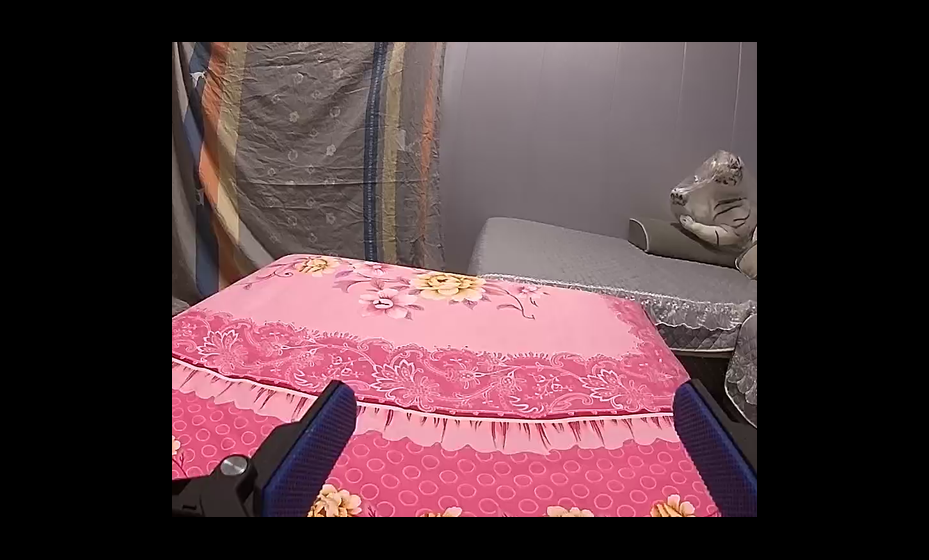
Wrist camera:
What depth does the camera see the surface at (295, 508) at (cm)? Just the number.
7.1
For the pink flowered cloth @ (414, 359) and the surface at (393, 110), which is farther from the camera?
surface at (393, 110)
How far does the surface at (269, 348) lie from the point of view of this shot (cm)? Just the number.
44.0
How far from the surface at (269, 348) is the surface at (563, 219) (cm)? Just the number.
185.1
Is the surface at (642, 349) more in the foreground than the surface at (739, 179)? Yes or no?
yes
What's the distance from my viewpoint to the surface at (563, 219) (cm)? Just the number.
206.9
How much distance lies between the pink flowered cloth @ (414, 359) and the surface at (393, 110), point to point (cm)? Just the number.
125.2
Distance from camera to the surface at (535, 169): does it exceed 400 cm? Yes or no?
no
